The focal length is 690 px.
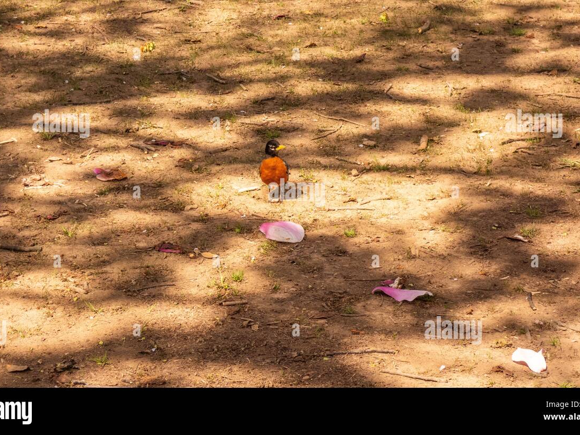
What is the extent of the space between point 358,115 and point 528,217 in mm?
2750

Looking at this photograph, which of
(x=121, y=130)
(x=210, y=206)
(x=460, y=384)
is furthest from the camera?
(x=121, y=130)

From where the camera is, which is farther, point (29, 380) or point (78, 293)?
point (78, 293)

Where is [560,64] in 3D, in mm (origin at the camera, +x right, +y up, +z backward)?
(3745, 2119, -9472)

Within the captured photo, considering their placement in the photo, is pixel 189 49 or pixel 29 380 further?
pixel 189 49

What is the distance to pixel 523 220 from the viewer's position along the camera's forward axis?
6716 millimetres

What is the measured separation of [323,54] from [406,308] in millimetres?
5412

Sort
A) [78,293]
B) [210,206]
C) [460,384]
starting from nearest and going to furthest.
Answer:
[460,384]
[78,293]
[210,206]

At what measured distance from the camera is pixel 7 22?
1079cm

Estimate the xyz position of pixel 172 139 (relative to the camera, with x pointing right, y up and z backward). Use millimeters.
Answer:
(-1407, 939, -8256)

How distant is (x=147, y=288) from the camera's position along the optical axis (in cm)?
590

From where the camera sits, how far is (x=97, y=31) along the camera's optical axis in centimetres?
1058

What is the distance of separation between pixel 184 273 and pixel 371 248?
1729 mm

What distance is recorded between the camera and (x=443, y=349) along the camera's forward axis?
5.15m

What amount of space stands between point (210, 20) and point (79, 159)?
13.4 feet

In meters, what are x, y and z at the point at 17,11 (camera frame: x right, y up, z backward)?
(-4.39, 3.32, -11.11)

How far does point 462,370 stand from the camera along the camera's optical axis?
4914 millimetres

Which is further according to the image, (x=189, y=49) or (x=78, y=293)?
(x=189, y=49)

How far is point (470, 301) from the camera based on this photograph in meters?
5.64

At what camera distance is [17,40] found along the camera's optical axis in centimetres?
1028

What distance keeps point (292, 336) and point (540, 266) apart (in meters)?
2.36

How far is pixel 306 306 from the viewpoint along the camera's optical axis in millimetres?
5624

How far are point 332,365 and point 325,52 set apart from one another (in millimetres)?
6132
